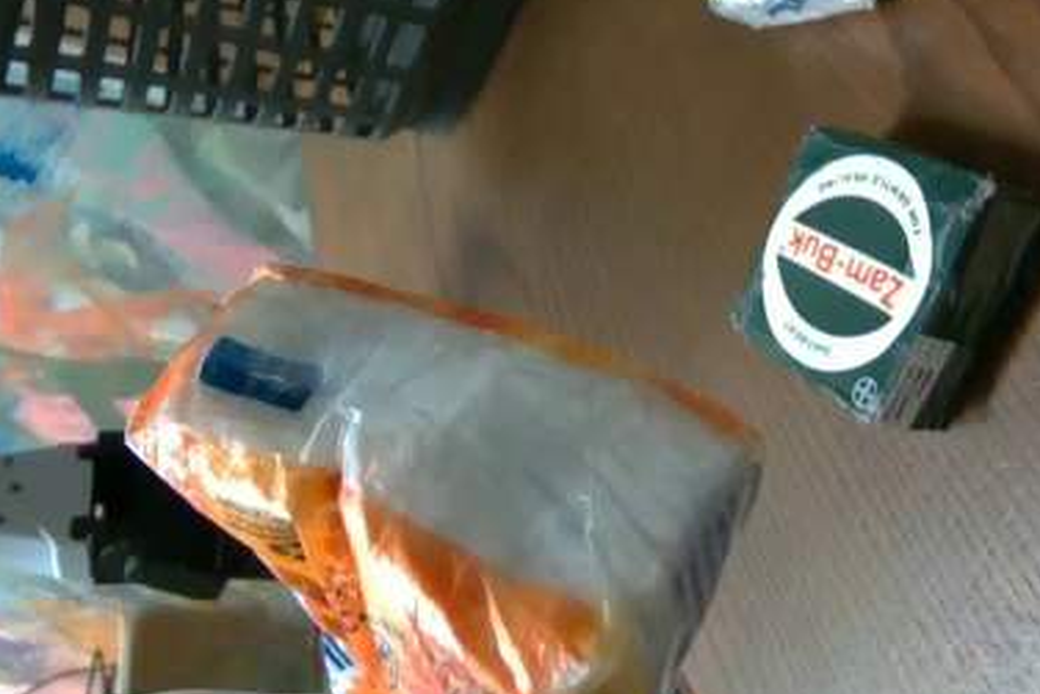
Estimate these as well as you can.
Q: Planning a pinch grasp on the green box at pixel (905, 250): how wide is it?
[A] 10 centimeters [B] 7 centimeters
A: B
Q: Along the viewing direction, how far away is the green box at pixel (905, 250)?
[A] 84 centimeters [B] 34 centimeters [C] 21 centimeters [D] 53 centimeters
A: C
